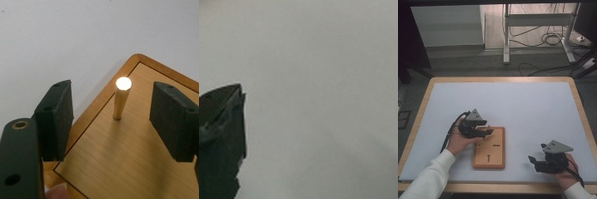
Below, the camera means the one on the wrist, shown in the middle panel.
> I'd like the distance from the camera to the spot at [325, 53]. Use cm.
That's 15.9 cm.
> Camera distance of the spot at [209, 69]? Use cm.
I'd estimate 15.8 cm.
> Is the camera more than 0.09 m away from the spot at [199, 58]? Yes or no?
Yes
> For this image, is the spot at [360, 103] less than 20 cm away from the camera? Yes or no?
Yes
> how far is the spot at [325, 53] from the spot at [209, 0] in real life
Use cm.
Just about 6.8 cm.
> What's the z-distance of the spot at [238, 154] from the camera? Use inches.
3.6 in from the camera.
